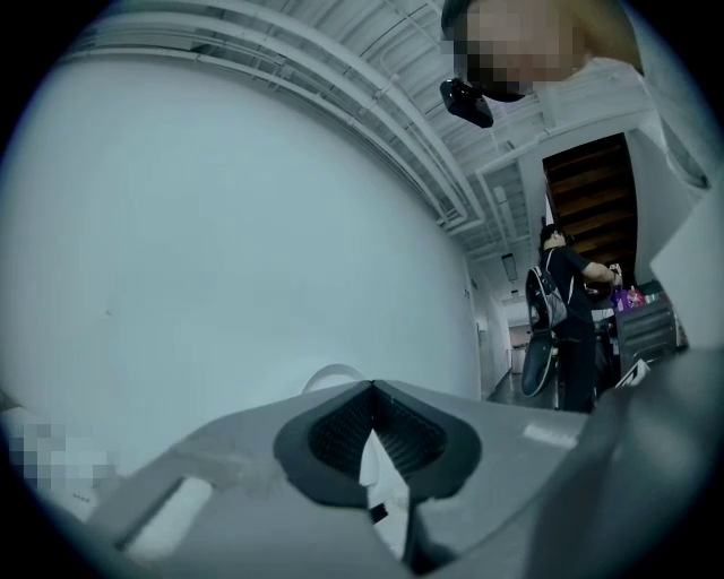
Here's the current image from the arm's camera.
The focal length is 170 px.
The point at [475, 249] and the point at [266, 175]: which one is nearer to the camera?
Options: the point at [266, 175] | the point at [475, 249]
the point at [266, 175]
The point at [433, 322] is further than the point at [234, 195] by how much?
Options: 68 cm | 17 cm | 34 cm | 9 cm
68 cm
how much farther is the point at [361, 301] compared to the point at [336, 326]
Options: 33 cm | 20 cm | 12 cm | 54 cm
12 cm
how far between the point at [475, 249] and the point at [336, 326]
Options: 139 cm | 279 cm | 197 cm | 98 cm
279 cm
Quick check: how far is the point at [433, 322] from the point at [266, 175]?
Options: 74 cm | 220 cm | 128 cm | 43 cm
128 cm
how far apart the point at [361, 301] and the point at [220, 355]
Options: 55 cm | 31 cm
55 cm
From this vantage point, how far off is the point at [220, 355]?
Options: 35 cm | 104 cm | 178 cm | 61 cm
35 cm
